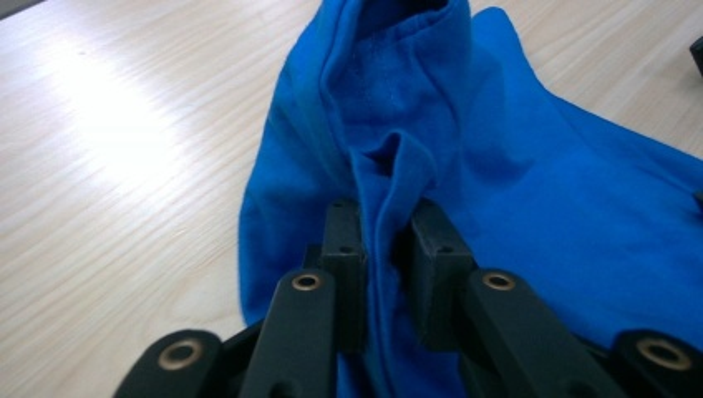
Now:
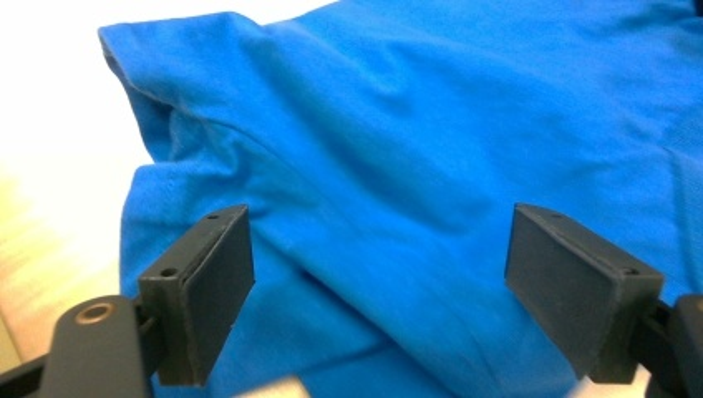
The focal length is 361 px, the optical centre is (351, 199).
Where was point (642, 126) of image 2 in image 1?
out of view
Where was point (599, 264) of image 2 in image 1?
on the gripper
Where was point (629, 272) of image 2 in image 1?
on the gripper
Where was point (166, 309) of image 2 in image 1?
on the gripper
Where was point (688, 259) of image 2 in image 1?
out of view
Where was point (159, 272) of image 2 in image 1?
on the gripper
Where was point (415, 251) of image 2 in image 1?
out of view
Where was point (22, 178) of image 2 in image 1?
out of view
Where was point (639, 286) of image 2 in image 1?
on the gripper
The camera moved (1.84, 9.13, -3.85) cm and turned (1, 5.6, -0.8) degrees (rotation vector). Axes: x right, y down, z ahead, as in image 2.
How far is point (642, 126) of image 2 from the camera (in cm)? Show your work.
Match in image 1: out of view, so can't triangulate
Estimated depth ≈ 15.7 cm
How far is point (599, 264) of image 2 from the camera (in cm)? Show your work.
Match in image 1: it moves with the camera, so can't triangulate
Estimated depth ≈ 6.5 cm
